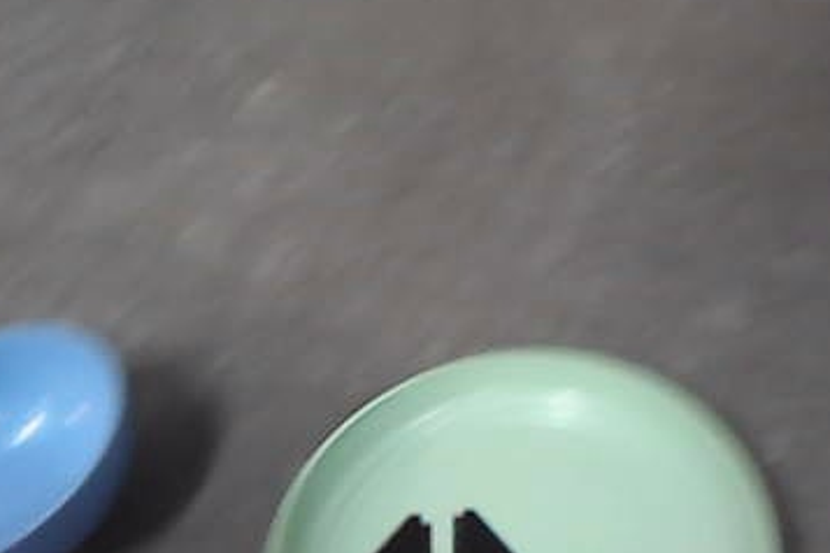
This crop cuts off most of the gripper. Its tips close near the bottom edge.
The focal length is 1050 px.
the green plate at (633, 503) approach depth from the gripper tips ... 0.269 m.
lateral gap from the fingertips to the green plate at (633, 503) ... Right by 0.081 m.
